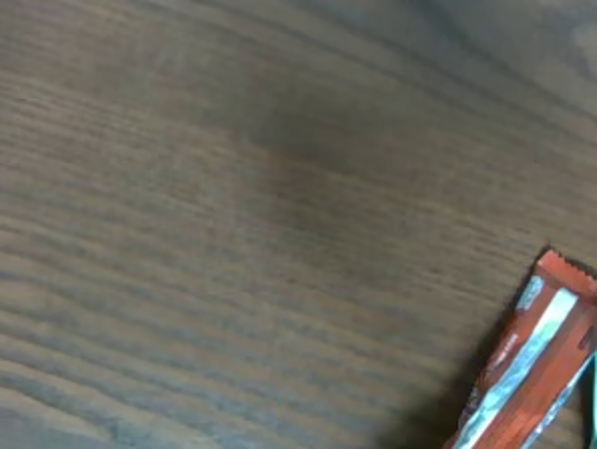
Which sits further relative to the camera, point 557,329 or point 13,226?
point 13,226

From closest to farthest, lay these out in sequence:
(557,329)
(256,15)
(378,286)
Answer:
(557,329) → (378,286) → (256,15)

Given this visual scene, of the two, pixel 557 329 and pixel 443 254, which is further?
pixel 443 254

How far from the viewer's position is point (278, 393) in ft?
0.958

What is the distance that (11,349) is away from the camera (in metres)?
0.295

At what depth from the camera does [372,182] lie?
1.024 ft

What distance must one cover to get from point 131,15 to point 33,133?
0.232 ft

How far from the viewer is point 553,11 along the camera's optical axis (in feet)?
1.090

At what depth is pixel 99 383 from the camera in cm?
29.2

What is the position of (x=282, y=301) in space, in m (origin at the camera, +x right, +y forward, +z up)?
(-0.006, 0.300, -0.035)

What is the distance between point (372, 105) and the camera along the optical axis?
32.0 centimetres

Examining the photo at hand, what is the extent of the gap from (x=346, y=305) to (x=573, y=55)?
17.6 centimetres

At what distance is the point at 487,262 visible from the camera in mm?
305

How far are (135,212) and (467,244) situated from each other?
153 millimetres

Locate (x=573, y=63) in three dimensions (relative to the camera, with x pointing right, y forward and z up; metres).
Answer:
(0.143, 0.327, 0.084)

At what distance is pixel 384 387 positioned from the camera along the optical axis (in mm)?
293

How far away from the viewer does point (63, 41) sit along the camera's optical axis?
1.060ft

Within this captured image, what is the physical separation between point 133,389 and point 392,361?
0.372 feet

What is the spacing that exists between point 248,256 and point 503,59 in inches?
6.37

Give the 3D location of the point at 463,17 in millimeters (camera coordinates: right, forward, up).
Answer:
(85, 330, 105)

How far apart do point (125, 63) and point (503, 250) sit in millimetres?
197

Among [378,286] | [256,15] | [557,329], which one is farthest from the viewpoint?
[256,15]

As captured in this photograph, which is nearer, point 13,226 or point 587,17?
point 13,226
